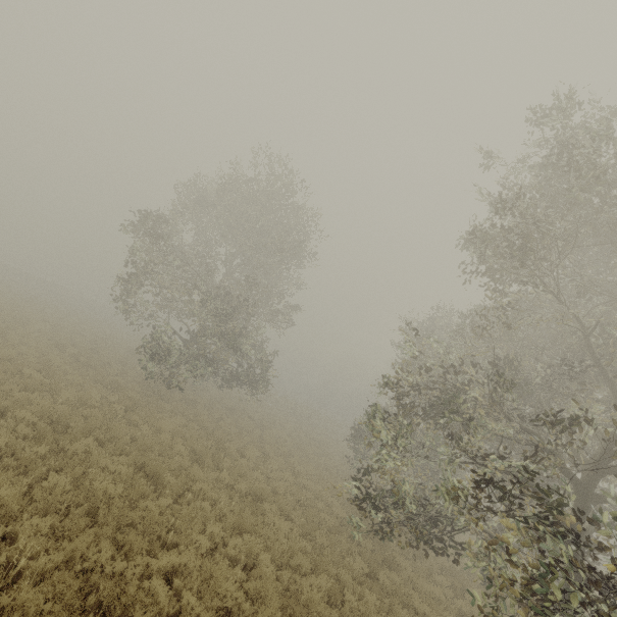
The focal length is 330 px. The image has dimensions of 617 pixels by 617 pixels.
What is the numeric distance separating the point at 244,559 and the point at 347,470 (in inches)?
627

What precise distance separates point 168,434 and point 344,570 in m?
7.94

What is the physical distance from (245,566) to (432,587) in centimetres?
673

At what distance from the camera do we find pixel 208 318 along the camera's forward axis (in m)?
19.0

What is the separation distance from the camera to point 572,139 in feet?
29.4

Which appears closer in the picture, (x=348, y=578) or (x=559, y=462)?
(x=559, y=462)

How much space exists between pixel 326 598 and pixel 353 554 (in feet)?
10.3

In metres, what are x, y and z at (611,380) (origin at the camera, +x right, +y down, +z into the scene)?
(8.53, 2.05, 9.31)

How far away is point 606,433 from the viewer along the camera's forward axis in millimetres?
6150

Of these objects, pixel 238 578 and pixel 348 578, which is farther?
pixel 348 578

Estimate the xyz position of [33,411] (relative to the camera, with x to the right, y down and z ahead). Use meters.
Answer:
(-8.05, 3.01, 9.40)

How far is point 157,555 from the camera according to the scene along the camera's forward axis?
692 cm

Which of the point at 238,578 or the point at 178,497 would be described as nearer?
the point at 238,578

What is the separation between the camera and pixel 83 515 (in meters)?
6.85

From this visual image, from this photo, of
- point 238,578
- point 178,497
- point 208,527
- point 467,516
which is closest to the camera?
point 238,578

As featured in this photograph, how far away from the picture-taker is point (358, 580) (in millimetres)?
9190

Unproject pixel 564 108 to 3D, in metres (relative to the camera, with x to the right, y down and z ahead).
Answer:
(6.86, -5.36, 8.88)

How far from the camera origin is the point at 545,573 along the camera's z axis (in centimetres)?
464

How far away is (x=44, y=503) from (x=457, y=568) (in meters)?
15.6

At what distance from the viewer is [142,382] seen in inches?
751

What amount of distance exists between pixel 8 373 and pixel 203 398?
11.4m

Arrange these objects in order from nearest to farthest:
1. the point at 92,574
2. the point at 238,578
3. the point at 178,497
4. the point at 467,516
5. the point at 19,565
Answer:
the point at 19,565, the point at 92,574, the point at 238,578, the point at 467,516, the point at 178,497

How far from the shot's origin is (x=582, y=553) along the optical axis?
563 centimetres
